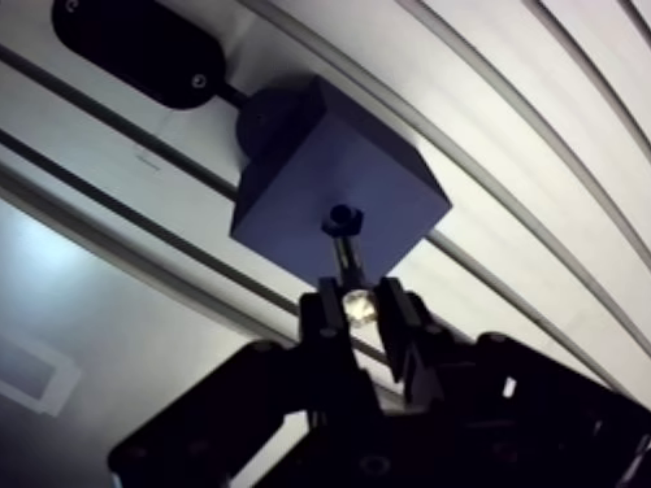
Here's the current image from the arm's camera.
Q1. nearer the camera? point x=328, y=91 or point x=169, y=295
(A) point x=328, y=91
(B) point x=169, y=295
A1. A

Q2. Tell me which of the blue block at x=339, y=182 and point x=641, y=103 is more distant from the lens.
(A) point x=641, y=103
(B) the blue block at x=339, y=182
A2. A

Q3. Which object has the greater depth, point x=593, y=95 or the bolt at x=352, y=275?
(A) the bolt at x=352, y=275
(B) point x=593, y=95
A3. B

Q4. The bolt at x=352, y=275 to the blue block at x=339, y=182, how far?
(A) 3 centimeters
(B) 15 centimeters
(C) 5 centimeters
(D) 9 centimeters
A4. C

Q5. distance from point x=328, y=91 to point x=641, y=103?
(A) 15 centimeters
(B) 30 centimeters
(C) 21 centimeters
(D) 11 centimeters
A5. C

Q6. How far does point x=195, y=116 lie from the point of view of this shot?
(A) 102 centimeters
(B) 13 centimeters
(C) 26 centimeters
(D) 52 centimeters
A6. C

